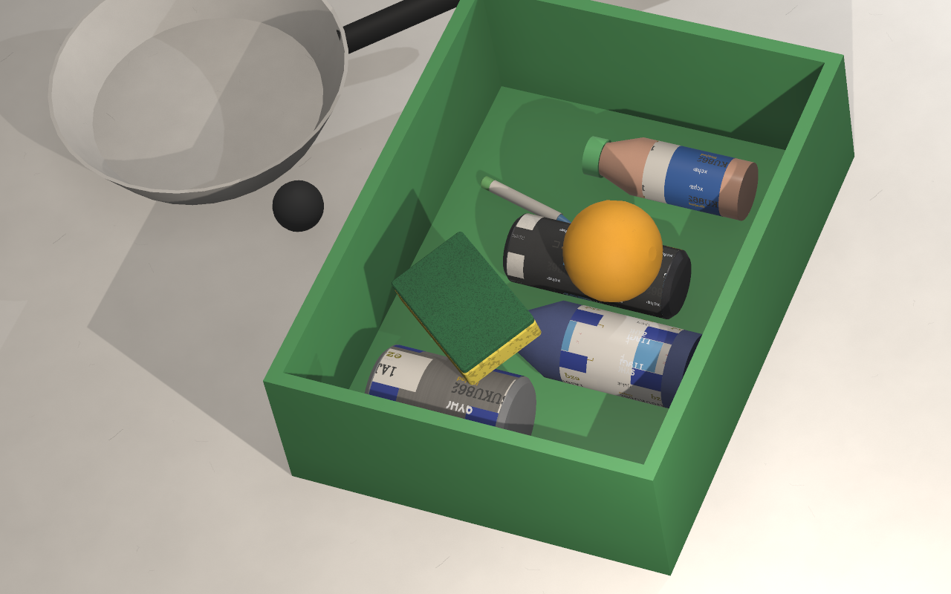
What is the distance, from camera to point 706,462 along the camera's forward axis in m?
2.988

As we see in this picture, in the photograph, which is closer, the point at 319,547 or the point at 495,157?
the point at 319,547

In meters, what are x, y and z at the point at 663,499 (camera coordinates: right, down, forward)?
(0.132, 0.142, 2.910)

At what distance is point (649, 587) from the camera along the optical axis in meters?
2.966

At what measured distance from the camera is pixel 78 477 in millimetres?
3095

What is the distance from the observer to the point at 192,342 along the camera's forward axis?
315.8 centimetres

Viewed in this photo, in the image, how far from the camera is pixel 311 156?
3253mm

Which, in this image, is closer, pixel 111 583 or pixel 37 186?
pixel 111 583

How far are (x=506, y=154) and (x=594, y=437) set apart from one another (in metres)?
0.283

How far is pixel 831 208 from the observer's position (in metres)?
3.147

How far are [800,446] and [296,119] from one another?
0.517 meters

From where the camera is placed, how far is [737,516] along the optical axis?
2.992 metres

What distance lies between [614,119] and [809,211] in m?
0.209

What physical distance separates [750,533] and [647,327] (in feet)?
0.564

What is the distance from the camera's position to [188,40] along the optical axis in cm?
333.9

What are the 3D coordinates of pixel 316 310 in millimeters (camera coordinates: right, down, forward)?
(-115, 10, 3011)

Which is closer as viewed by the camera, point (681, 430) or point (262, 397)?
point (681, 430)
